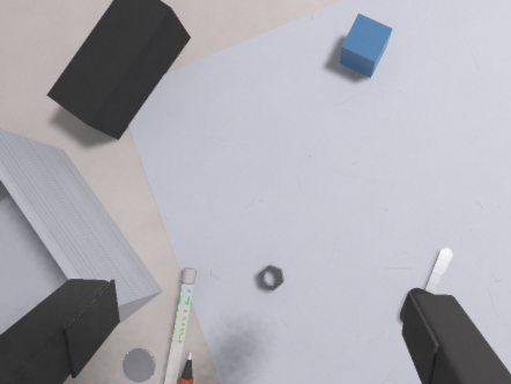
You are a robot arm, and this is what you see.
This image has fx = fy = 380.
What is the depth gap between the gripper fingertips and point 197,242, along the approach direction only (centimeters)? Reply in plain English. Along the tool axis, point 197,242 sits beyond the tool tip by 15.9 centimeters.
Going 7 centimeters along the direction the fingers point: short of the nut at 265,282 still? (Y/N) Y.
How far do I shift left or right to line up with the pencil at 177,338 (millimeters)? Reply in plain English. To be in line with the pencil at 177,338, the fingertips should slide 76 millimeters left.
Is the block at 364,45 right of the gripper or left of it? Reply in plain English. In the photo, the block at 364,45 is found to the right of the gripper.
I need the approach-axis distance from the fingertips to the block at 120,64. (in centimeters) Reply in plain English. The remaining forward travel before the fingers are even with the block at 120,64 is 17.0 centimeters.
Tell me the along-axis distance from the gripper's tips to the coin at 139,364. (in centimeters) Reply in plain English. Projected onto the approach axis, the distance from the fingertips to the coin at 139,364 comes to 12.7 centimeters.
